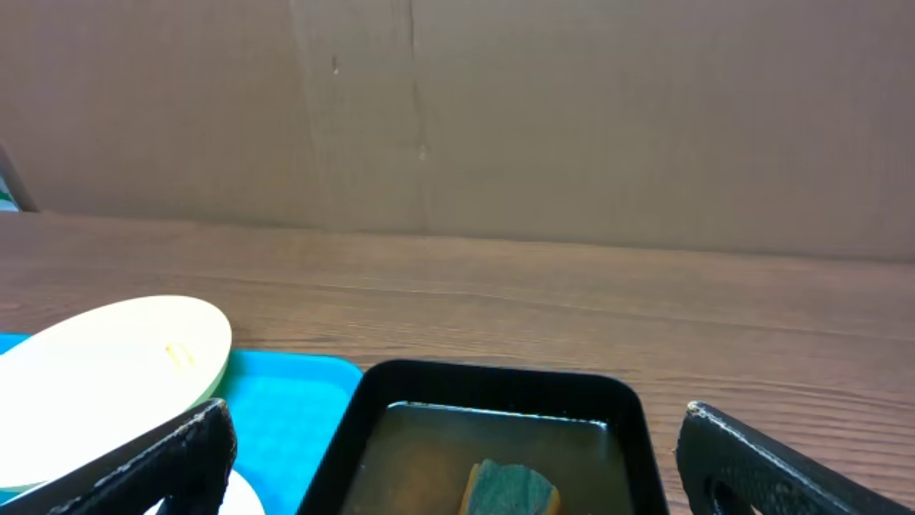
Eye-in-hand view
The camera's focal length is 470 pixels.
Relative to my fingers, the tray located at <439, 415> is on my left.
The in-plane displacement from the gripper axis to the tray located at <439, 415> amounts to 1.1 centimeters to the left and 17.7 centimeters down.
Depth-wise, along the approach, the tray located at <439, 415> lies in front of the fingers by 19.0 centimeters.
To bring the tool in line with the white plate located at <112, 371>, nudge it left.
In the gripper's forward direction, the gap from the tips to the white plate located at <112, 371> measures 23.1 centimeters.
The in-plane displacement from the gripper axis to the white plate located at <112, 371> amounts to 28.3 centimeters to the left and 17.3 centimeters down.
